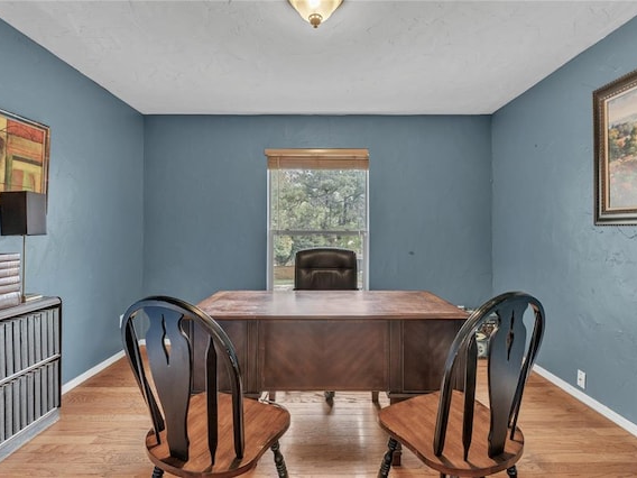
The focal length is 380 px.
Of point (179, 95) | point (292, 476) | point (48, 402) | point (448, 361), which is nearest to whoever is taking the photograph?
point (448, 361)

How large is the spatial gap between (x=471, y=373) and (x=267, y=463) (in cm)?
131

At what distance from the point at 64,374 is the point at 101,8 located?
2.46m

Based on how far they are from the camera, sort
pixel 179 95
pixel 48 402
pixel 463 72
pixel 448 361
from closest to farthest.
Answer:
pixel 448 361 → pixel 48 402 → pixel 463 72 → pixel 179 95

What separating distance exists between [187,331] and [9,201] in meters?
1.29

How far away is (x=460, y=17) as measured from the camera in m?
2.14

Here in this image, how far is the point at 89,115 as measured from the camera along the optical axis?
3.12 metres

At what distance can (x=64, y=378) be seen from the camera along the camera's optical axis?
112 inches

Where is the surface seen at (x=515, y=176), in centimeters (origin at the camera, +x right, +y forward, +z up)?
(184, 351, 58)

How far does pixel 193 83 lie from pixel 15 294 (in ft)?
6.51

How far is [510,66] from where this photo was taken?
9.14ft

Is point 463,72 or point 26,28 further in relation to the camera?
point 463,72

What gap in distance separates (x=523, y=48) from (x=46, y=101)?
3.24m

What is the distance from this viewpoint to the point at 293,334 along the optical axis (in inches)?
74.8

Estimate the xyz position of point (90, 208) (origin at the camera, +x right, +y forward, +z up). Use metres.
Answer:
(-1.87, 3.17, 0.25)

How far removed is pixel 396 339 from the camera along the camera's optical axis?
1.89m

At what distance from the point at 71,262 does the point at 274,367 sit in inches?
79.0

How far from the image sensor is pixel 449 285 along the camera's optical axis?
3.97 m

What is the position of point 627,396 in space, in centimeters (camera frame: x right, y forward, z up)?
(183, 221, -93)

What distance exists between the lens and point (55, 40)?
8.14 ft

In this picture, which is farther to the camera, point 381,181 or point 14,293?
point 381,181

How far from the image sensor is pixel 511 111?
353cm
